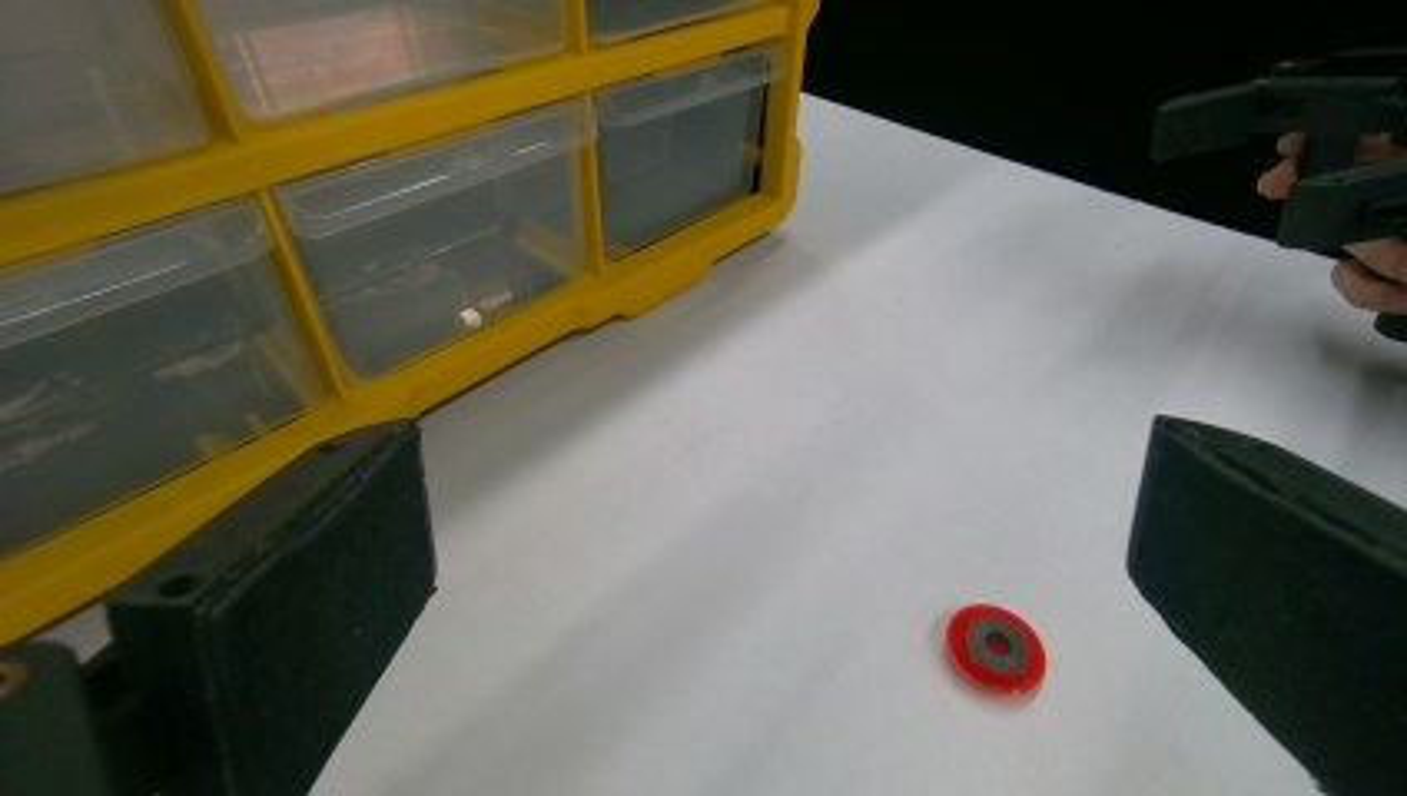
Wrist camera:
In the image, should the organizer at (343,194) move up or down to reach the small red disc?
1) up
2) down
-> 2
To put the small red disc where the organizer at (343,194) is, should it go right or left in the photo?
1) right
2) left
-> 2
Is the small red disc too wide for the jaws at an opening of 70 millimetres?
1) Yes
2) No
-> 2
